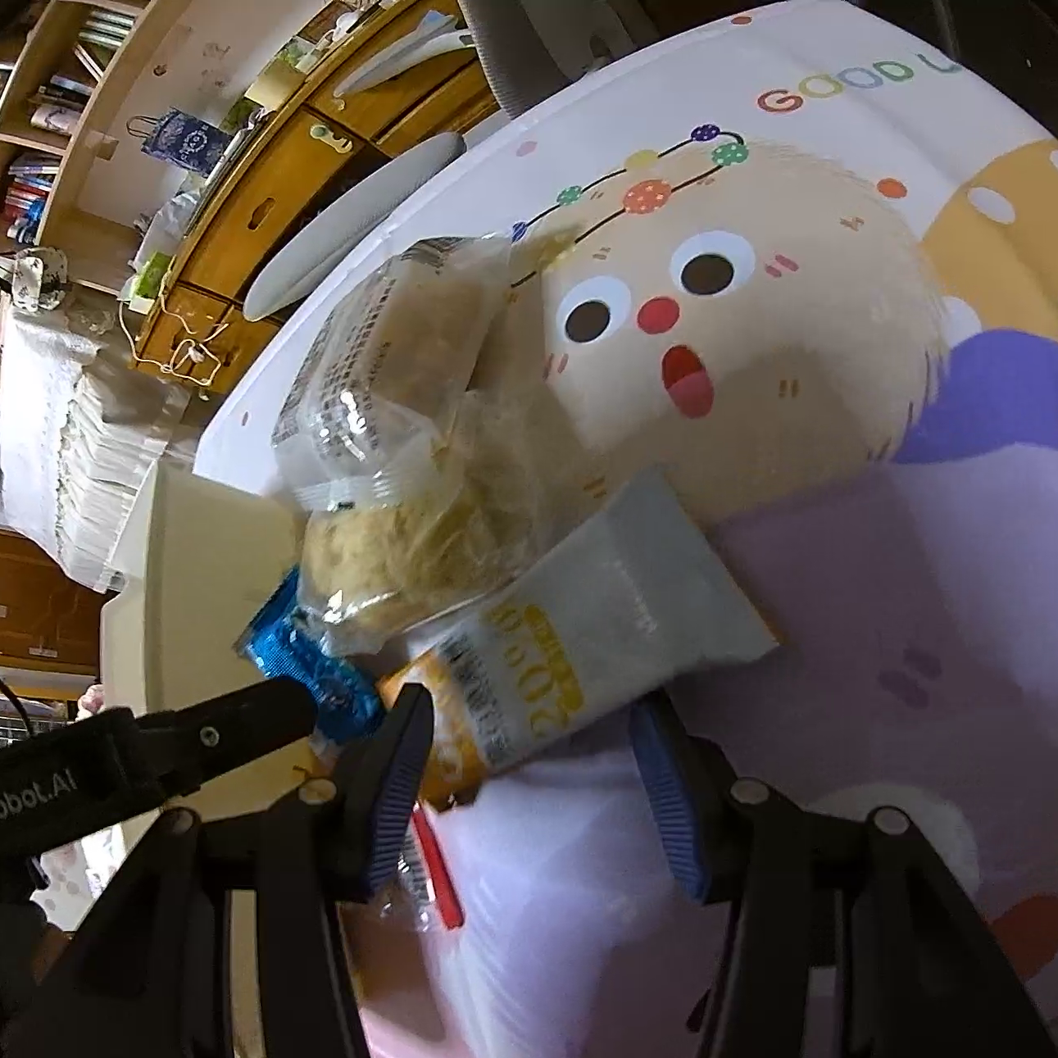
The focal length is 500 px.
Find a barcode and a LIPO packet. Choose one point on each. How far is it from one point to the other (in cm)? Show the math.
Barcode: pixel (463, 660), depth ~ 14.1 cm
LIPO packet: pixel (386, 371), depth ~ 14.4 cm
Offset in the image plane ~ 9.1 cm
Depth offset = 14.4 - 14.1 = 0.3 cm
Straight-line distance = sqrt(offset in the image plane**2 + depth offset**2) = sqrt(9.1**2 + 0.3**2) = 9.1 cm
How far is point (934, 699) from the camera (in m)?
0.085
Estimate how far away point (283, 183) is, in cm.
64.8
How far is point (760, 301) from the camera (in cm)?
12.2
